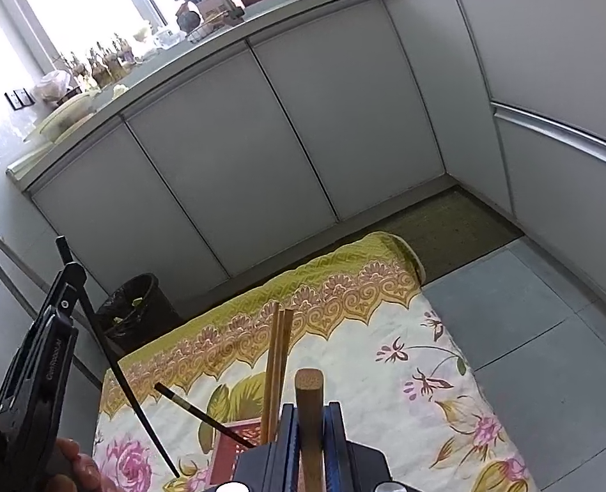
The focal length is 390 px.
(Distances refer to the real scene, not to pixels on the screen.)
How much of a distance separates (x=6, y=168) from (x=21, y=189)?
9.4 cm

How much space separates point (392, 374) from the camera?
1.448 feet

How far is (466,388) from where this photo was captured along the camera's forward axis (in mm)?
383

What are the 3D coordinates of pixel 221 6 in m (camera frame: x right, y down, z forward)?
(-0.313, -0.953, 1.316)

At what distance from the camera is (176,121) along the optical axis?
1.035 meters

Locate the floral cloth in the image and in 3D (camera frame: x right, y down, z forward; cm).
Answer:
(446, 410), at (15.3, 16.9, 36.9)

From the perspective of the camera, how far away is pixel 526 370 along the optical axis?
2.187 ft

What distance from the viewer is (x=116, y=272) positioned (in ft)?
3.929

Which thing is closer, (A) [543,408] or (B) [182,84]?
(A) [543,408]

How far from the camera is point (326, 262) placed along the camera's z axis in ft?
2.230

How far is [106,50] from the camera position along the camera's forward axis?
4.523 ft

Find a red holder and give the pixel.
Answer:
(231, 452)

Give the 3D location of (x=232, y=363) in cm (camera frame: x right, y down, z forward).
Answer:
(-11.0, 17.9, 58.0)

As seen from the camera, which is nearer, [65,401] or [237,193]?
[65,401]

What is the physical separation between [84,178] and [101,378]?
1.929 ft

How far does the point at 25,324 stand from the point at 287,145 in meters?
0.860

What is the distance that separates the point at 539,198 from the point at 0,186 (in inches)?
55.41

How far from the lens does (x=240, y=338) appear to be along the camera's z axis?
0.615m

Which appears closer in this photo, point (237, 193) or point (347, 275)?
point (347, 275)

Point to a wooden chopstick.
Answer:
(308,429)
